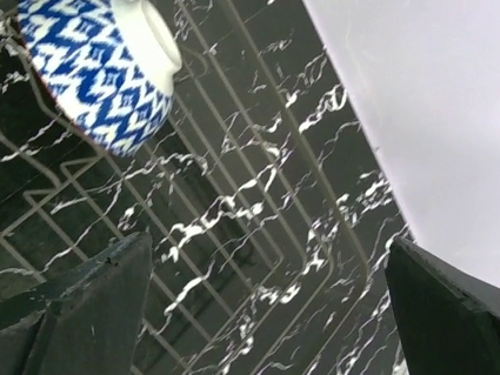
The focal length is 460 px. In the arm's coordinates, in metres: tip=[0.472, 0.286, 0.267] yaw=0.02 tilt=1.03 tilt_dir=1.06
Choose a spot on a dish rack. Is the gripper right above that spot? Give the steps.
Dish rack: at (6, 199)
Going straight down, the gripper lands at: (52, 205)
Gap right in the picture ≈ -0.031 m
Gap up in the picture ≈ 0.006 m
Picture right, in the arm's axes = (cos(yaw), sin(yaw)) = (cos(0.02), sin(0.02)) = (1.000, 0.020)
Picture up, in the arm's axes = (-sin(yaw), cos(yaw)) = (-0.020, 1.000)
Move = gap right × picture right + gap up × picture up = -0.031 × (1.000, 0.020) + 0.006 × (-0.020, 1.000) = (-0.031, 0.005) m
Goal = tip + move = (0.472, 0.286) + (-0.031, 0.005) = (0.441, 0.291) m
Distance to move = √((-0.031)² + 0.005²) = 0.031 m
Lined up (within 0.02 m)? 0.031 ≥ 0.02, so no
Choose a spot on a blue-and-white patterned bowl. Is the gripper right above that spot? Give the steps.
Blue-and-white patterned bowl: at (106, 55)
Going straight down, the gripper lands at: (52, 205)
Gap right in the picture ≈ 0.000 m
Gap up in the picture ≈ 0.088 m
Picture right, in the arm's axes = (cos(yaw), sin(yaw)) = (cos(0.02), sin(0.02)) = (1.000, 0.020)
Picture up, in the arm's axes = (-sin(yaw), cos(yaw)) = (-0.020, 1.000)
Move = gap right × picture right + gap up × picture up = 0.000 × (1.000, 0.020) + 0.088 × (-0.020, 1.000) = (-0.002, 0.088) m
Goal = tip + move = (0.472, 0.286) + (-0.002, 0.088) = (0.470, 0.374) m
Distance to move = √((-0.002)² + 0.088²) = 0.088 m
Lined up (within 0.02 m)? 0.088 ≥ 0.02, so no
